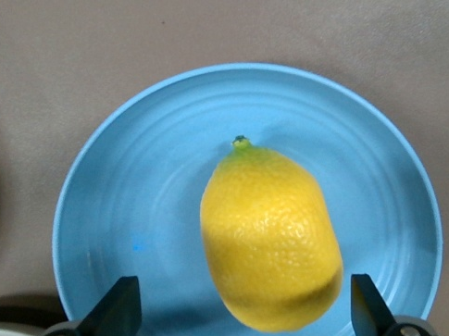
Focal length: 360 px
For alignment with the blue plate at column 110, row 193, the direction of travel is left.
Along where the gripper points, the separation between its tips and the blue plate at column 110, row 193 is 2.7 cm.
